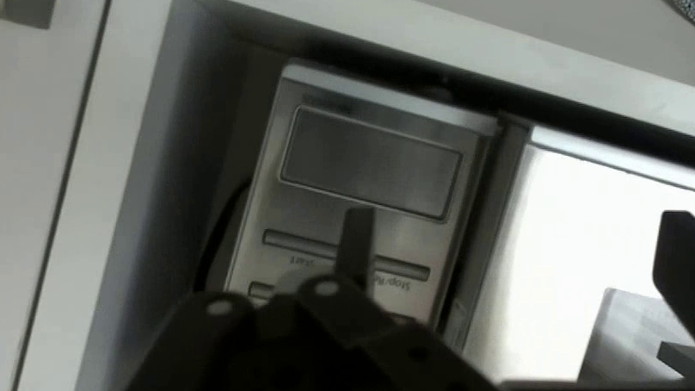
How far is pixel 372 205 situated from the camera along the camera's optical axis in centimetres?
24.2

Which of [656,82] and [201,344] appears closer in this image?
[201,344]

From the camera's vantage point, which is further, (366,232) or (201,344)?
(366,232)

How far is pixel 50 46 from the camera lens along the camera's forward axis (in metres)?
0.218

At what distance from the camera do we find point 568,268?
25.3 cm

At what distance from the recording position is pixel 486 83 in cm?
24.2

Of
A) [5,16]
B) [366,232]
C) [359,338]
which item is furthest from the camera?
[5,16]

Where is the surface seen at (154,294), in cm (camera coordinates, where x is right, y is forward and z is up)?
(-10.4, 35.4, -5.3)

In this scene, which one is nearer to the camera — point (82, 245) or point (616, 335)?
point (82, 245)

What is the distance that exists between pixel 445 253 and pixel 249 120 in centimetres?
36.0

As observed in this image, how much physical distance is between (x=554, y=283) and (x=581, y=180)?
0.143ft

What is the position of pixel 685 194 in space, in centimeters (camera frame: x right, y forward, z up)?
(13.8, 24.9, 0.0)

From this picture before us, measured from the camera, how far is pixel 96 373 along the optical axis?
268 mm

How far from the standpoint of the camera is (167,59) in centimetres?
23.1

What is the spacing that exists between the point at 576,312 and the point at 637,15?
17.44 inches

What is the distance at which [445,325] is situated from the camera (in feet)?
0.835

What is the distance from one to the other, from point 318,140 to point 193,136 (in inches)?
4.81

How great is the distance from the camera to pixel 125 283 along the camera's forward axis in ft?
0.889

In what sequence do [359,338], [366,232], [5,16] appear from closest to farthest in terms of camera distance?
1. [359,338]
2. [366,232]
3. [5,16]

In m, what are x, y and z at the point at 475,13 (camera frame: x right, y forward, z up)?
(0.120, 0.577, 0.171)

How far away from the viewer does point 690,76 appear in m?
0.604
